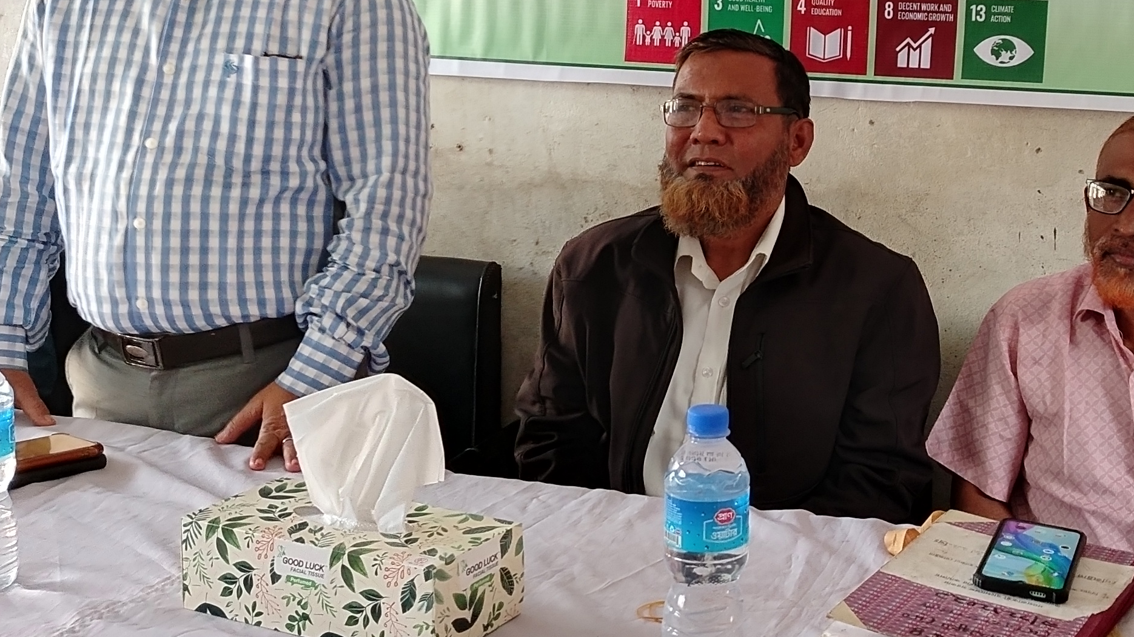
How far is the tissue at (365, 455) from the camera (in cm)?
134.8
